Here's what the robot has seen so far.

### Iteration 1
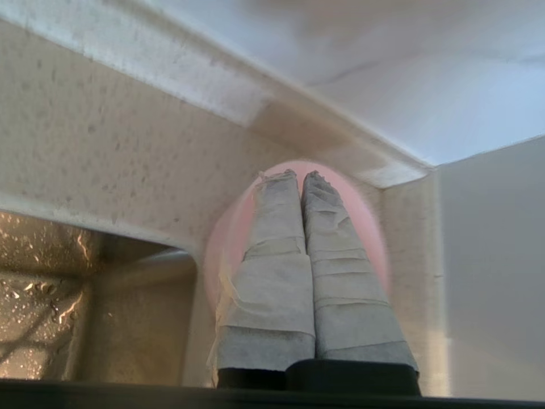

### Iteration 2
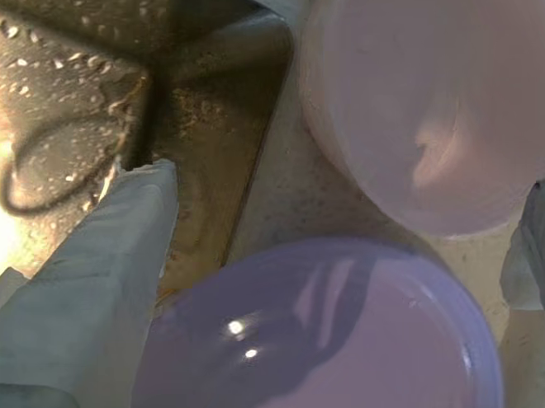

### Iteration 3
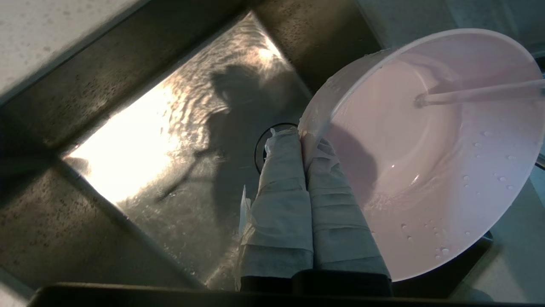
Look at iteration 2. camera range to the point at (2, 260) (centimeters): 39.4

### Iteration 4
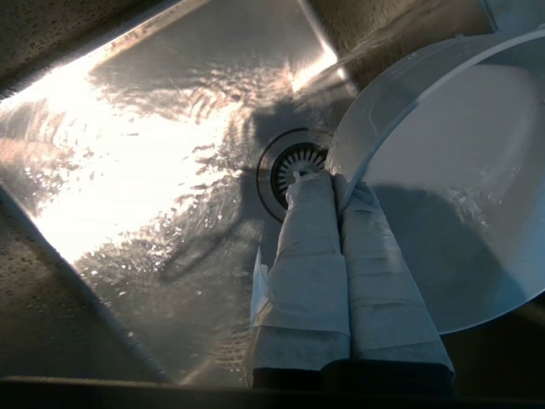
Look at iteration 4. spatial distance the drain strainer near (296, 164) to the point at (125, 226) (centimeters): 20.3
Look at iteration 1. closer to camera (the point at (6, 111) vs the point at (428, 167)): point at (6, 111)
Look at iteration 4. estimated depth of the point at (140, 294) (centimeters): 41.8
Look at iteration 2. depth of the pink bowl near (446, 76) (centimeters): 22.9
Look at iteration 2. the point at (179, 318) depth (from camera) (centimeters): 19.4
